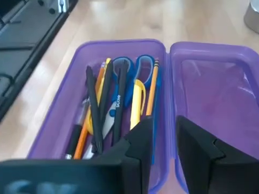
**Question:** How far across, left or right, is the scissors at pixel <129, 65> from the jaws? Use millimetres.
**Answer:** Probably 41 mm to the left.

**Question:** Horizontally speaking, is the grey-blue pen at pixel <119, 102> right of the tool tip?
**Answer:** No

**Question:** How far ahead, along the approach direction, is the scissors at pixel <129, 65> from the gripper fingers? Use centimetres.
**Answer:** The scissors at pixel <129, 65> is 17.6 cm ahead.

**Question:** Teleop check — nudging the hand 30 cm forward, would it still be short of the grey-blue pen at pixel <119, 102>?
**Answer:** No

